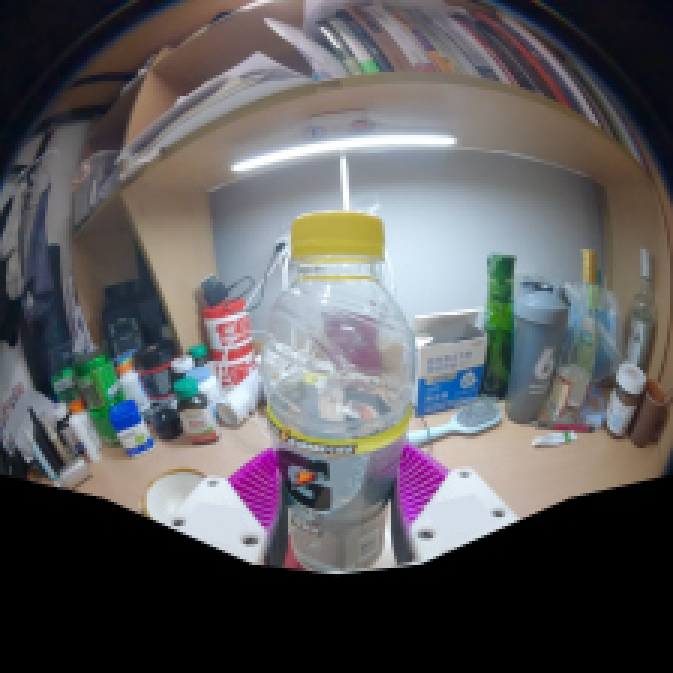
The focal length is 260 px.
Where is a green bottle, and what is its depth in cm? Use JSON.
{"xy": [500, 322], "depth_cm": 37.9}
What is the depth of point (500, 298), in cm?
37.0
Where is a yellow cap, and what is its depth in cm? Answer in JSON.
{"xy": [341, 238], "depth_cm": 8.2}
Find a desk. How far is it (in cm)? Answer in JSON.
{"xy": [527, 467], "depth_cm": 25.0}
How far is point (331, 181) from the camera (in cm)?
55.0
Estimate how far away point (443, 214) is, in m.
0.52
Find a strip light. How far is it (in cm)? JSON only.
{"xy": [341, 145], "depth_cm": 28.1}
